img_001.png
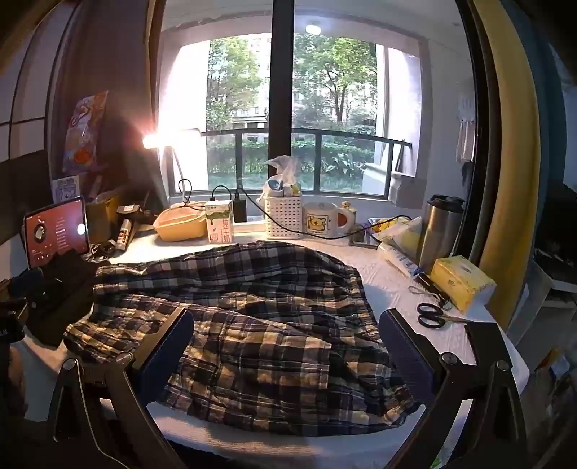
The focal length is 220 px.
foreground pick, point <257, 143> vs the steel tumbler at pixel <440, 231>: steel tumbler at pixel <440, 231>
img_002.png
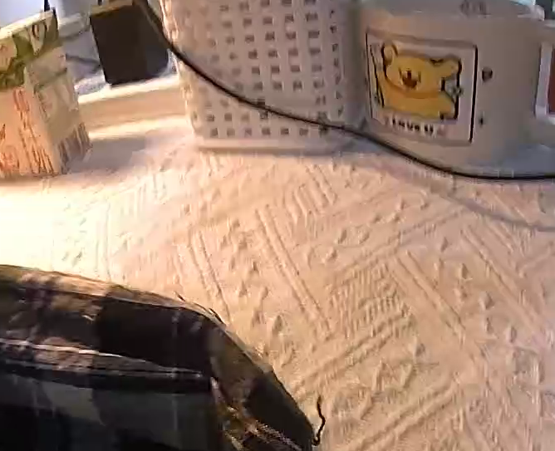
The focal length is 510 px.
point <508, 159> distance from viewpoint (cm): 24.5
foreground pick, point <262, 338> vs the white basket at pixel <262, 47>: point <262, 338>
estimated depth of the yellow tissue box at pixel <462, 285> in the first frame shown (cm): 30.1
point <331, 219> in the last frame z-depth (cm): 22.8
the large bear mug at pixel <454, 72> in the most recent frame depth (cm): 22.6
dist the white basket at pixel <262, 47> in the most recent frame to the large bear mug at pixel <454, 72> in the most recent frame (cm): 9.4
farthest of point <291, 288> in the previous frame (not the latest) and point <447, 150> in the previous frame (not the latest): point <447, 150> in the previous frame (not the latest)
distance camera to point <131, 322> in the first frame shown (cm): 26.4
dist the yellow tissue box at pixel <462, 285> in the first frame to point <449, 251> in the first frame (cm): 10.2
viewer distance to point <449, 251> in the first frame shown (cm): 38.1
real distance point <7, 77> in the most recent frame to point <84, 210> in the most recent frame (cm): 11.4
